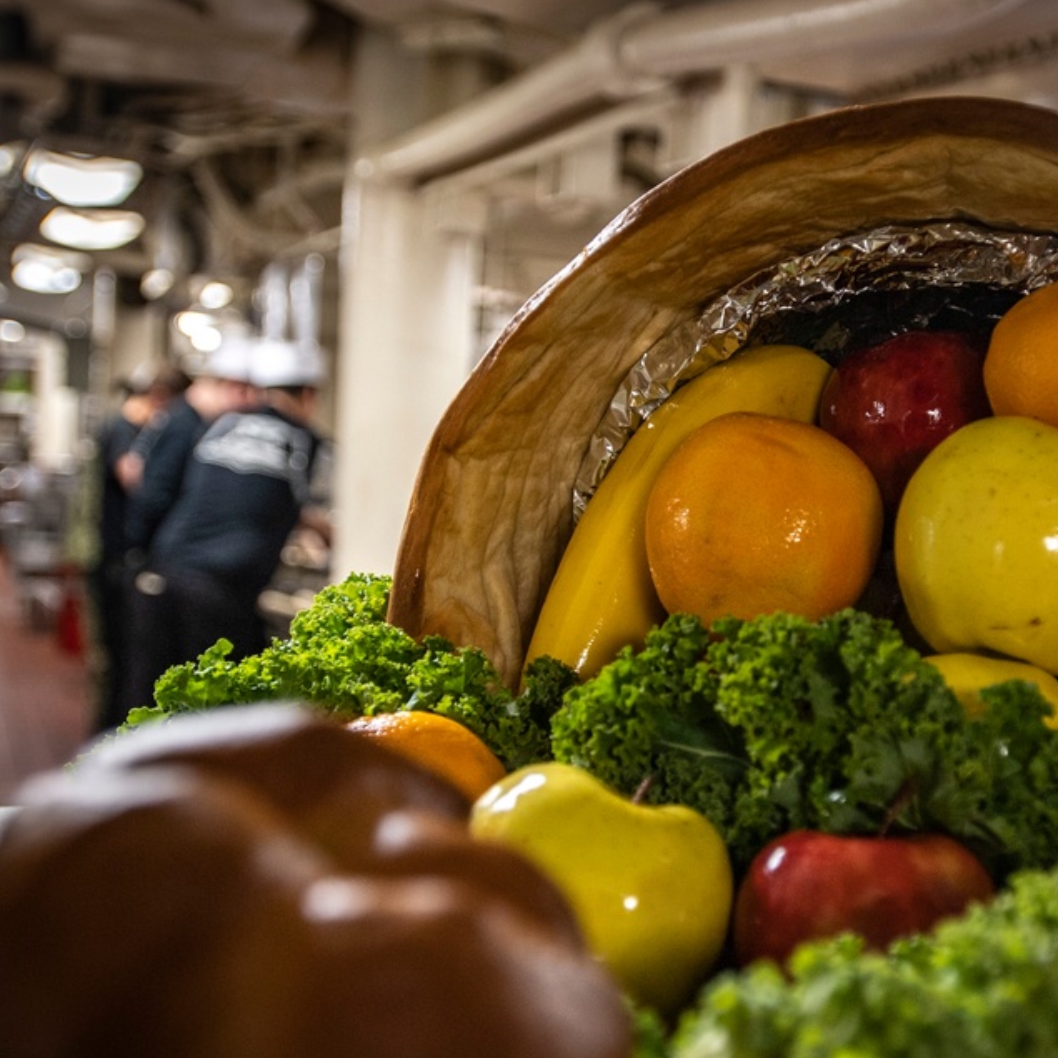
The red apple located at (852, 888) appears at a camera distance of 59.1 cm.
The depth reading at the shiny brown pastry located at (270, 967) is 44.8 cm.
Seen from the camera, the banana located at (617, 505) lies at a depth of 78.2 cm.
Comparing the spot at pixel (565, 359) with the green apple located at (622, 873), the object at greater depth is the spot at pixel (565, 359).
